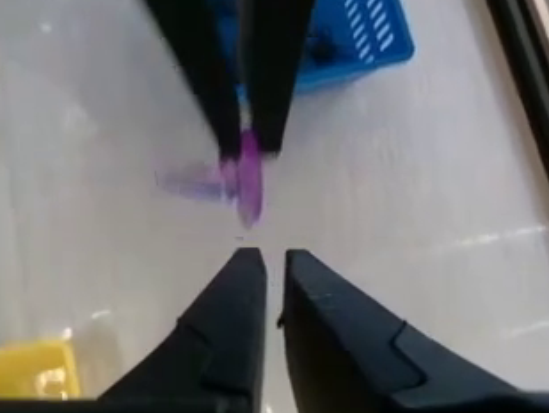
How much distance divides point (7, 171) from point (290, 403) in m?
0.208

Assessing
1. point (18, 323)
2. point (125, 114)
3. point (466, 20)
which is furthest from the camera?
point (466, 20)

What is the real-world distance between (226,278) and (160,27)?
0.144ft

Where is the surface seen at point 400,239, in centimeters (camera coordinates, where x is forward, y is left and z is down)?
(35.6, -7.4, 1.9)

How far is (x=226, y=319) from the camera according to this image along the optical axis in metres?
0.077

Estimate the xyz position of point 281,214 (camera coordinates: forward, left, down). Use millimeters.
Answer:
(348, -3, 5)

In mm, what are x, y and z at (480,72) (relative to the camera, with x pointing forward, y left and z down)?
(387, -133, -88)

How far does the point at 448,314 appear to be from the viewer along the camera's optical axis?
351 millimetres

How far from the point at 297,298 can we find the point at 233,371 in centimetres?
2.9

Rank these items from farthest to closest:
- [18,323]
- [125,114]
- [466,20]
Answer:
[466,20] → [125,114] → [18,323]

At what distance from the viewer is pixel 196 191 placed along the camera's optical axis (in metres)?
0.343

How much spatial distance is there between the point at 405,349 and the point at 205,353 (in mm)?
24

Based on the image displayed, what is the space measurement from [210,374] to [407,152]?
0.322m

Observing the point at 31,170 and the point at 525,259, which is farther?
the point at 525,259

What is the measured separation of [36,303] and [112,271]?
45mm

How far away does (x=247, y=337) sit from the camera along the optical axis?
0.073 m

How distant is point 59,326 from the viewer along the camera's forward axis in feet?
1.036

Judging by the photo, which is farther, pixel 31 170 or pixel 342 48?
pixel 342 48

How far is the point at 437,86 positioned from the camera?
380 mm

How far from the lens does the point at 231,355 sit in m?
0.068

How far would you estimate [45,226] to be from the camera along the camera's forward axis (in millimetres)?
325

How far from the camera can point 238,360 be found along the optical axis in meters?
0.067
